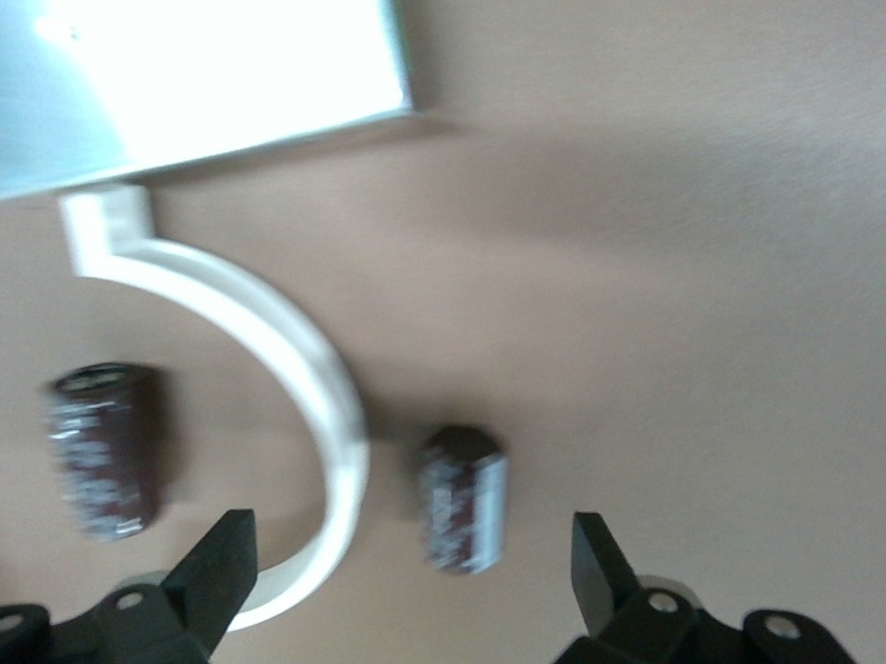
**Question:** How big is the sideways gap from the hand to the dark brown cylindrical electrolytic capacitor at <465, 464>, and which way, in cm?
**Answer:** right by 1.7

**Question:** How big is the sideways gap from the hand to the white curved bracket, and which way, in cm?
**Answer:** left by 9.5

**Question:** Find the depth of the white curved bracket. [cm] Leave out the unit.
**Answer:** 16.9

**Question:** How far away does the dark brown cylindrical electrolytic capacitor at <465, 464> sit from the point where this was shot, in cm? Leave out the unit.
**Answer:** 18.4

**Question:** Determine the vertical component, in the gripper camera image, of the white curved bracket's offset from the gripper's pointing line. [cm]
**Answer:** up by 9.0

